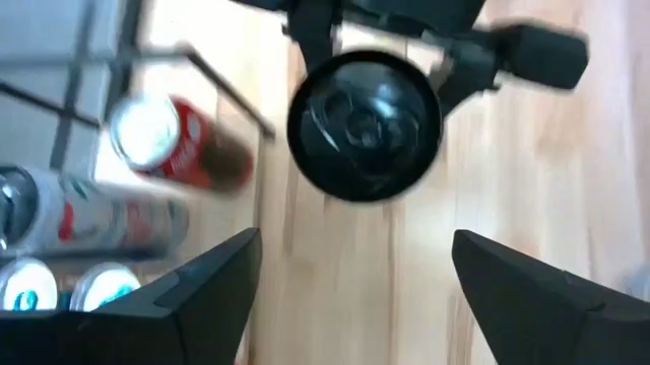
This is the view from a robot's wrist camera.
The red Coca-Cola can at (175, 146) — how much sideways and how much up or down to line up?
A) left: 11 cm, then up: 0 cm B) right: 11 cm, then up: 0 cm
A) left: 11 cm, then up: 0 cm
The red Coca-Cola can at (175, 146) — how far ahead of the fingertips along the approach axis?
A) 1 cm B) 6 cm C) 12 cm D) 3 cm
C) 12 cm
